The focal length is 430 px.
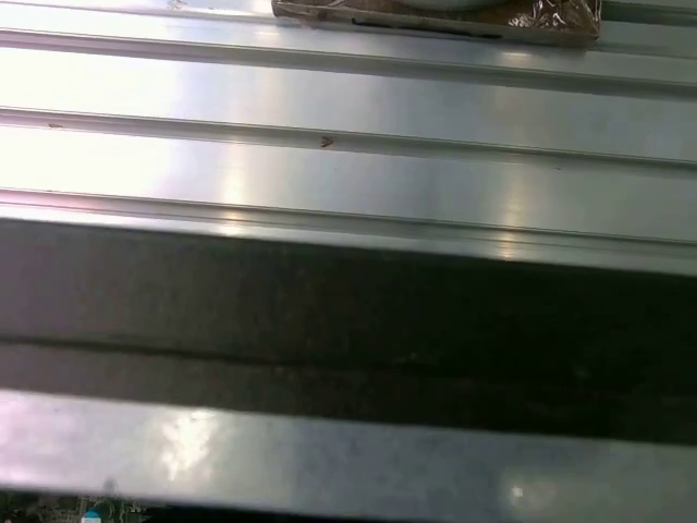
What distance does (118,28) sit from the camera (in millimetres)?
212

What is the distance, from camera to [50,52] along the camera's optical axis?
21.0 centimetres

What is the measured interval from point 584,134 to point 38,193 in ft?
0.85

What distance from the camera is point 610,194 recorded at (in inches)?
7.91

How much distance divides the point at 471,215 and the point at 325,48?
0.11 meters

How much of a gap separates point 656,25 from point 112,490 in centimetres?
32.8

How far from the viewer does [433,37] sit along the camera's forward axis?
0.697 ft

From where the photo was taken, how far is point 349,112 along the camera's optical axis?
0.686 ft

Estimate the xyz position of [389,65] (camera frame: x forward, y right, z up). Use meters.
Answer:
(0.213, 0.021, 0.099)

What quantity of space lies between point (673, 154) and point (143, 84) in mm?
259

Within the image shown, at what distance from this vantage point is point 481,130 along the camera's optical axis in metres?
0.21

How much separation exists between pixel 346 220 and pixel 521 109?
10.2cm

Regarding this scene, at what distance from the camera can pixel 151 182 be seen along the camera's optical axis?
7.88 inches

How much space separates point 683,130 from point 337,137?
6.61 inches

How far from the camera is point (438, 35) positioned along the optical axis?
0.21m

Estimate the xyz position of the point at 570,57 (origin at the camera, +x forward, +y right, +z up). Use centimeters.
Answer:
(21.1, 11.1, 10.3)

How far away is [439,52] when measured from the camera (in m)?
0.21

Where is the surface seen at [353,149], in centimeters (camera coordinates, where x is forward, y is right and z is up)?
(20.7, 0.4, 5.6)

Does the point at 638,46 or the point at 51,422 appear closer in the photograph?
the point at 51,422

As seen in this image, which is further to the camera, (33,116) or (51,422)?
(33,116)
